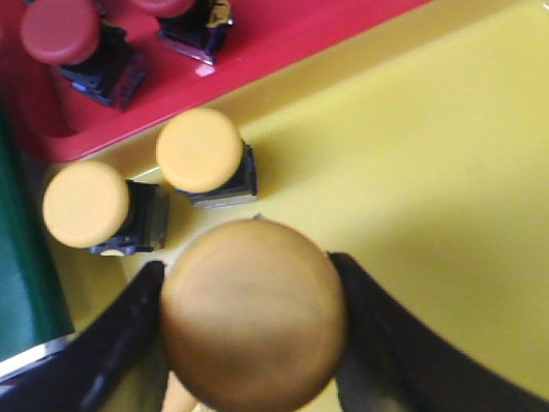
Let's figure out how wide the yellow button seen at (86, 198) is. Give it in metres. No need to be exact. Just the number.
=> 0.04
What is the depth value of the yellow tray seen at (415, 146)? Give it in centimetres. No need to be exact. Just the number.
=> 28
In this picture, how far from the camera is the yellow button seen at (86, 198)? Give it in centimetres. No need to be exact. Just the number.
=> 22
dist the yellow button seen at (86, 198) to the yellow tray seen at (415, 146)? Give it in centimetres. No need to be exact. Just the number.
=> 18
